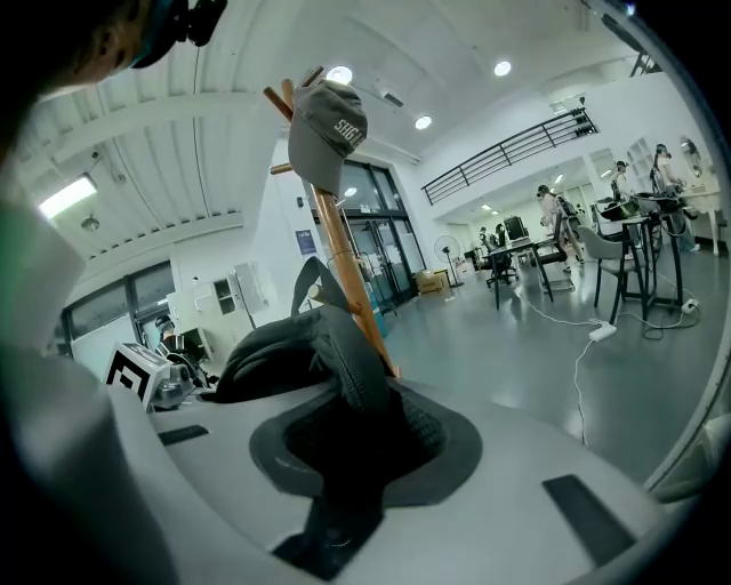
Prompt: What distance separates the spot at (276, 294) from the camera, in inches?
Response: about 93.3 inches

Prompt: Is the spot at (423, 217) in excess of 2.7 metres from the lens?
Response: yes

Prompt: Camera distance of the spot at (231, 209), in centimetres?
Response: about 201.8 centimetres

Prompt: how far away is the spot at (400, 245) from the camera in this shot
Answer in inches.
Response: about 186.9 inches

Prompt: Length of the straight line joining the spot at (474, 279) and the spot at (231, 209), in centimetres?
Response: about 546.8 centimetres

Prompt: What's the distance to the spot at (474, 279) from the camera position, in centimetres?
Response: about 424.8 centimetres

